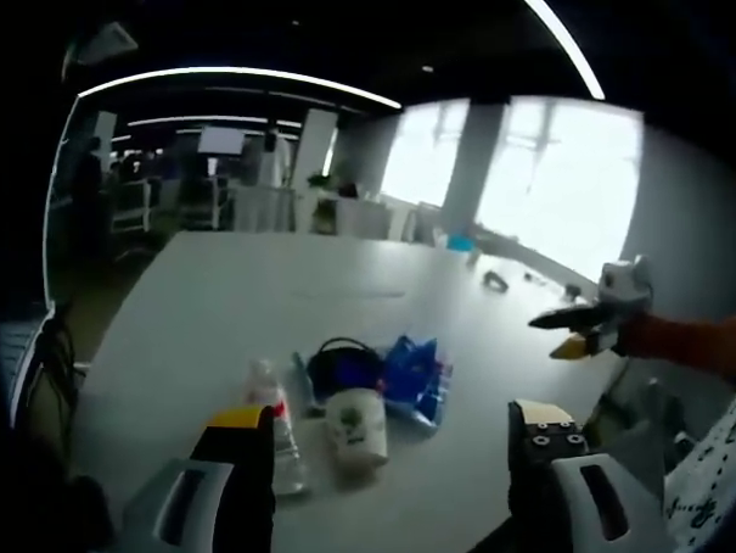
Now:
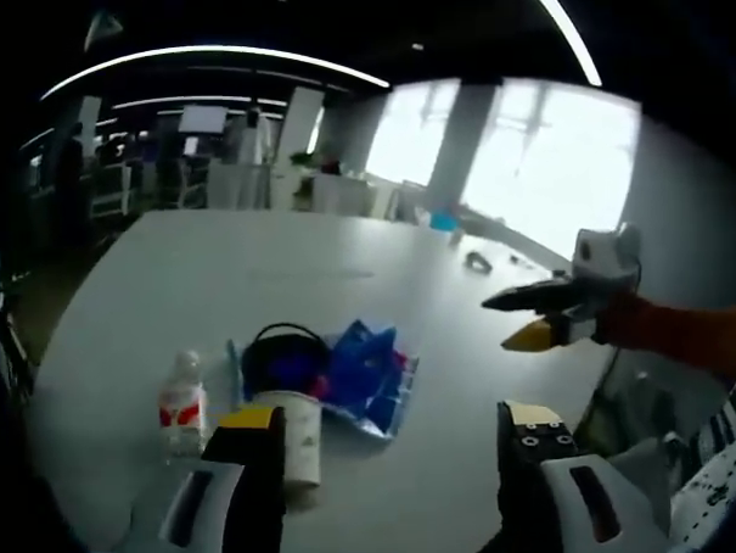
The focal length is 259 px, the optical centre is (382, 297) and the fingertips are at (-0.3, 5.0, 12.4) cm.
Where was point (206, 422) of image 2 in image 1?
[291, 417]
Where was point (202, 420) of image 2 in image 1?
[287, 416]
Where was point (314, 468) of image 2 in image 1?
[382, 446]
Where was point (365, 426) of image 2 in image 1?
[417, 416]
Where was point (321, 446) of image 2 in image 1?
[386, 430]
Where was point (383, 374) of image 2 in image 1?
[428, 377]
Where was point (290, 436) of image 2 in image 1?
[367, 422]
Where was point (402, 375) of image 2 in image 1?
[439, 378]
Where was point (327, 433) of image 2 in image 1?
[390, 420]
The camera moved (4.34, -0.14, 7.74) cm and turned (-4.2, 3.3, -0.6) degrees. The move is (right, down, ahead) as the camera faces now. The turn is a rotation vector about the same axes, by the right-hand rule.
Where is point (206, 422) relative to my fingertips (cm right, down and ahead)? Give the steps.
Match in image 1: (291, 417)
Lens distortion: too large to triangulate
Estimated depth ≈ 17.4 cm
Right of the camera ≈ -16.1 cm
Down from the camera ≈ 11.3 cm
From the fingertips = (right, down, depth) - fingertips = (-16.1, 11.3, 17.4) - (-0.3, 5.0, 12.4) = (-15.8, 6.3, 5.0) cm
Between the fingers? no
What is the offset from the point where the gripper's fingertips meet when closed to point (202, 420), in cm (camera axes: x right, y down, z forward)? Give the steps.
Match in image 1: (287, 416)
Lens distortion: too large to triangulate
Estimated depth ≈ 16.9 cm
Right of the camera ≈ -16.1 cm
Down from the camera ≈ 10.9 cm
From the fingertips = (right, down, depth) - fingertips = (-16.1, 10.9, 16.9) - (-0.3, 5.0, 12.4) = (-15.8, 5.9, 4.5) cm
Between the fingers? no
